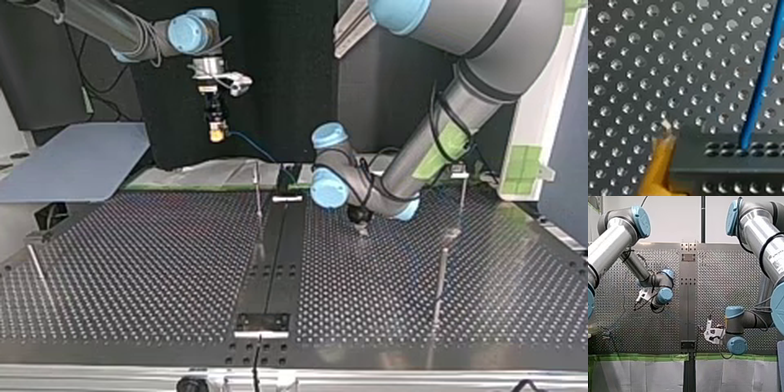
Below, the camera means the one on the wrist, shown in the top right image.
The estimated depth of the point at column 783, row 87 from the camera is 40 cm.
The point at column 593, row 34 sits 41 cm from the camera.
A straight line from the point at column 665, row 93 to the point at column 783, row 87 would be 10 cm long.
